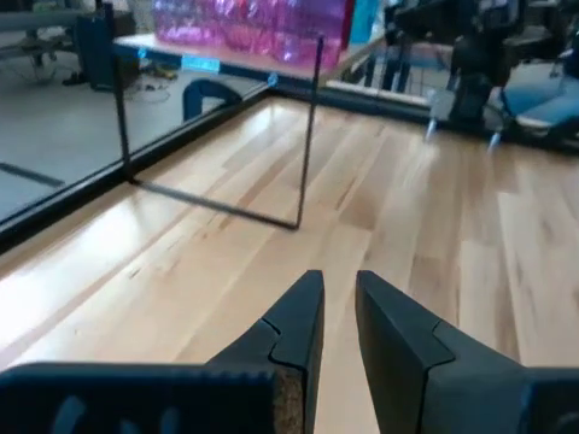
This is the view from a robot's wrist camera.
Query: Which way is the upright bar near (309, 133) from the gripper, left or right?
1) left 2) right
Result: 1
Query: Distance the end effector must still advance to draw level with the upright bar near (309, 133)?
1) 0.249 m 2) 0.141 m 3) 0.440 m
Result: 1
